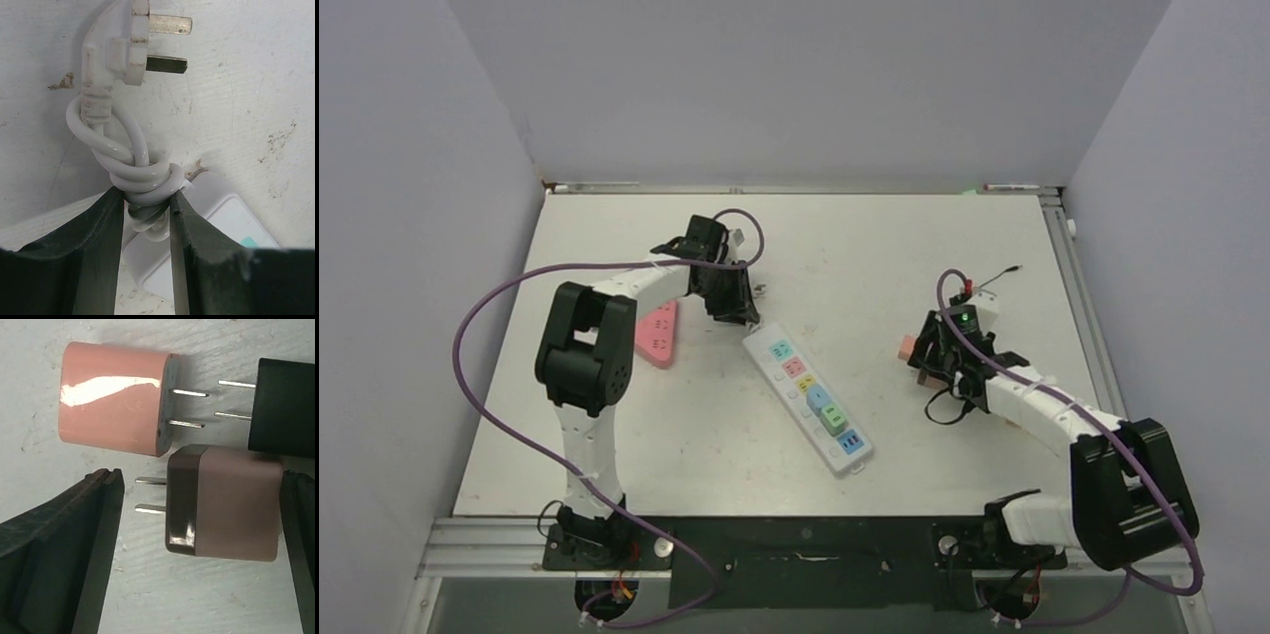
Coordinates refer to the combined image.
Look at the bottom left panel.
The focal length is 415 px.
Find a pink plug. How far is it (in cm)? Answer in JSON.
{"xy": [114, 399], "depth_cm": 15.9}
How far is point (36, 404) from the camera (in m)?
0.197
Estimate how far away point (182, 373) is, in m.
0.181
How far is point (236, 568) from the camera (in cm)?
18.8
